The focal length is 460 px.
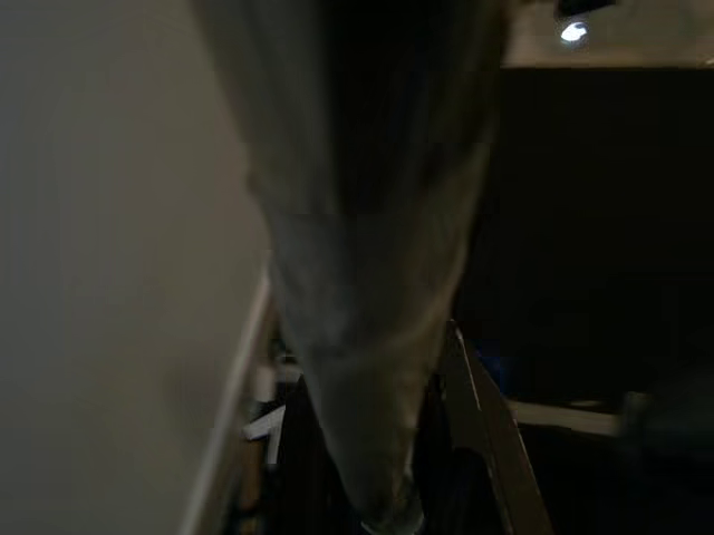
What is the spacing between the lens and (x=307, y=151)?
5.3cm

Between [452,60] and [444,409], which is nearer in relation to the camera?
[452,60]

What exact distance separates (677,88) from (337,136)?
0.98 meters

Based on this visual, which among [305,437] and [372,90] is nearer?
[372,90]

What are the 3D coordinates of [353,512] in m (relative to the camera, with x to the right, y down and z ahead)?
(-0.001, 0.040, 0.074)

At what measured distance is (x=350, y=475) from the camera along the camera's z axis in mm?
70

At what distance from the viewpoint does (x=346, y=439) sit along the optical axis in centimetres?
6.7

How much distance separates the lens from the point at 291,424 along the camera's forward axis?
0.07 m

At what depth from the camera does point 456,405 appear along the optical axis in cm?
7.1

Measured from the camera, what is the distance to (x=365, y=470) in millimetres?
69

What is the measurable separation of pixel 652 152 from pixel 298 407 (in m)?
0.96

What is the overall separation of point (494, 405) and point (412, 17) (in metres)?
0.06

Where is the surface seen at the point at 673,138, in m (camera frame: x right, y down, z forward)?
(0.568, -0.232, 0.821)

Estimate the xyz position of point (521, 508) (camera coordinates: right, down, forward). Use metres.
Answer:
(0.023, 0.034, 0.064)

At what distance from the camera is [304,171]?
0.05 m

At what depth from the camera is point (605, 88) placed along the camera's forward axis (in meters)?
0.81

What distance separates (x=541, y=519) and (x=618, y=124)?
0.93 meters

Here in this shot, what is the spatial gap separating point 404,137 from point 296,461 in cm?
4.9

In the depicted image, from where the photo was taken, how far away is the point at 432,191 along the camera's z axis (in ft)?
0.19

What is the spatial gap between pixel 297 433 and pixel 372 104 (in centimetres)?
5.0

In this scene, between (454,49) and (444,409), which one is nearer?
(454,49)
